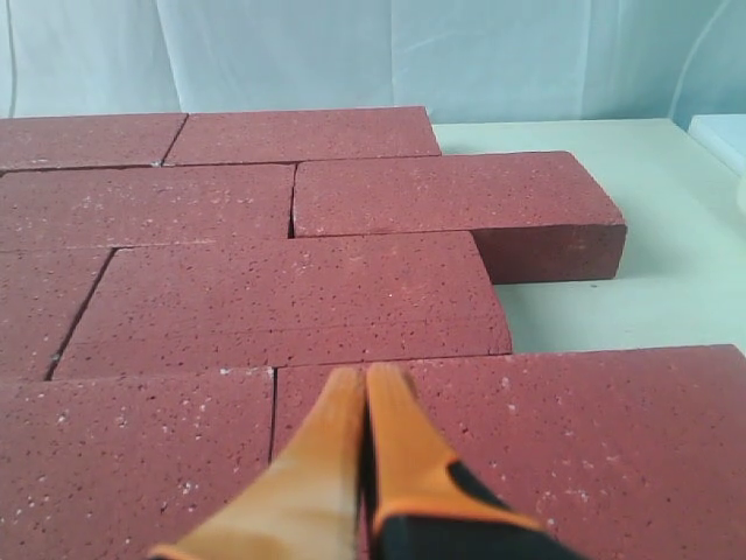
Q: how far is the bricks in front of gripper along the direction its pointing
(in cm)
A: Around 20.5 centimeters to go.
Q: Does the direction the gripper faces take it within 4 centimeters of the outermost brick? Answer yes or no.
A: no
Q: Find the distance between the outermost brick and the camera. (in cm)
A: Roughly 42.7 centimeters.
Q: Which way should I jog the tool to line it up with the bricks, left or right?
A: Left.
